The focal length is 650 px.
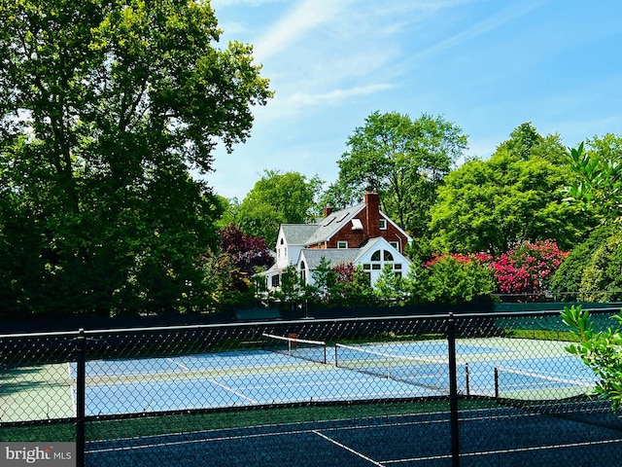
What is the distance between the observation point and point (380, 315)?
111ft

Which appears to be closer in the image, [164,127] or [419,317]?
[419,317]

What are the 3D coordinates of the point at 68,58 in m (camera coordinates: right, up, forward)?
(-11.07, 7.97, 29.78)

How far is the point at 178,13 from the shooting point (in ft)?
108

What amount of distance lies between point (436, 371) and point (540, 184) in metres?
36.4

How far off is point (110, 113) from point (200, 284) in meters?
9.60

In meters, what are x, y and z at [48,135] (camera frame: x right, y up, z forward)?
(-12.29, 4.56, 30.48)

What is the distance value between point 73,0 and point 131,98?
16.6 ft

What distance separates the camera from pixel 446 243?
5678cm

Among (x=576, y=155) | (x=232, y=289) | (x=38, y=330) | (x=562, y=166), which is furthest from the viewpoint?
(x=562, y=166)

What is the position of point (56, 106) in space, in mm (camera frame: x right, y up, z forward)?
(-11531, 5754, 29594)

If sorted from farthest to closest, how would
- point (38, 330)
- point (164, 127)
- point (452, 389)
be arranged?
point (164, 127) → point (38, 330) → point (452, 389)

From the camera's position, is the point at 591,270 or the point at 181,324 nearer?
the point at 181,324

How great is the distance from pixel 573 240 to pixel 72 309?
40.7 m

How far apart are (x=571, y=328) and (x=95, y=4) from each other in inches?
1237

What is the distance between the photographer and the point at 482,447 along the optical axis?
31.8 feet

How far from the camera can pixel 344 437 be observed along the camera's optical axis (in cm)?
1066

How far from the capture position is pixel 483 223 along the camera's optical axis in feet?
175

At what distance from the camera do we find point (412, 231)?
75.7 metres

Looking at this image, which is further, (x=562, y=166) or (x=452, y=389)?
(x=562, y=166)

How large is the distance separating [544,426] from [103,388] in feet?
42.9

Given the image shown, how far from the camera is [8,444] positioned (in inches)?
274

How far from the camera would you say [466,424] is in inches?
455
